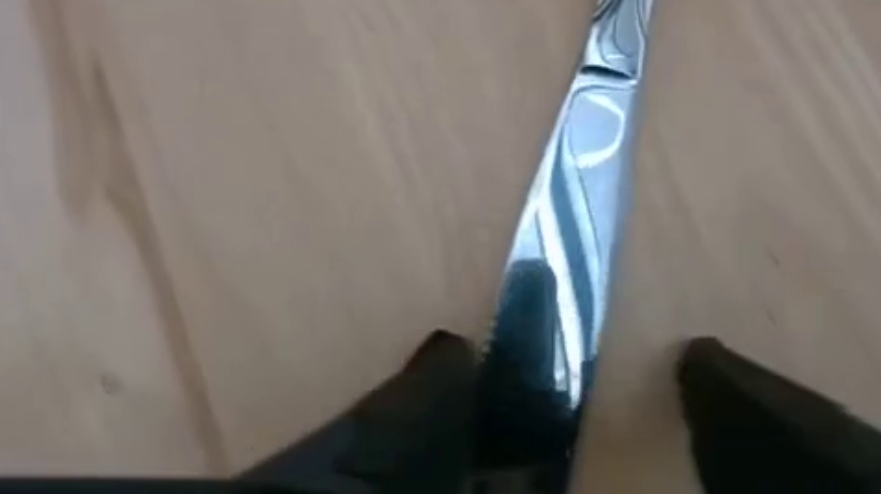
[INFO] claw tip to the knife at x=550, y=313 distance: 2.7 centimeters.
